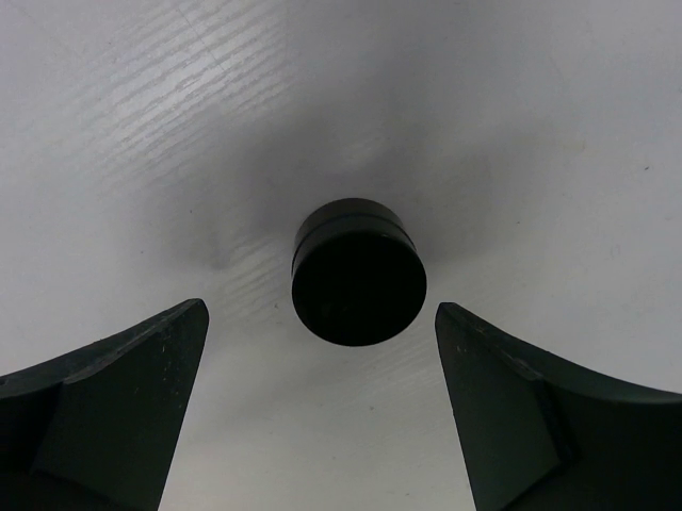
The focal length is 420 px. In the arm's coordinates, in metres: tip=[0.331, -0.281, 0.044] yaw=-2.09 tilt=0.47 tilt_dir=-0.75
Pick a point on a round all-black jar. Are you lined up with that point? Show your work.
Round all-black jar: pixel (360, 272)
Where the gripper would land: (321, 309)
Offset right in the picture ≈ 0.012 m
Offset up in the picture ≈ 0.019 m
Picture right, in the arm's axes = (cos(yaw), sin(yaw)) = (cos(-2.09), sin(-2.09)) = (-0.496, -0.868)
Picture up, in the arm's axes = (-sin(yaw), cos(yaw)) = (0.868, -0.496)
Move = offset right · picture right + offset up · picture up = 0.012 · (-0.496, -0.868) + 0.019 · (0.868, -0.496) = (0.011, -0.020) m
New position = tip + move = (0.331, -0.281) + (0.011, -0.020) = (0.342, -0.301) m
Length of the move = √(0.011² + (-0.020)²) = 0.023 m
Lined up (within 0.02 m)? 0.023 ≥ 0.02, so no
